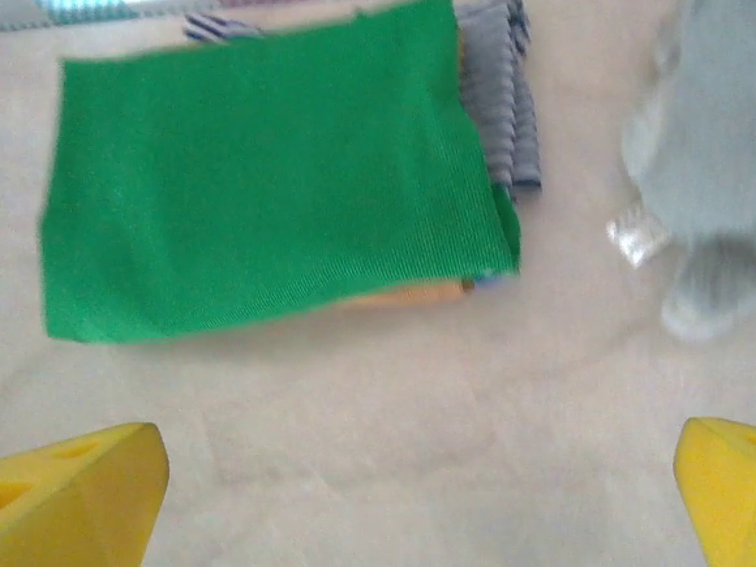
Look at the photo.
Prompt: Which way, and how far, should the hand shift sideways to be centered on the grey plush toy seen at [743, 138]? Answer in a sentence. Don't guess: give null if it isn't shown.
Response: The TCP must translate sideways to align with the grey plush toy seen at [743, 138], by 0.132 m right.

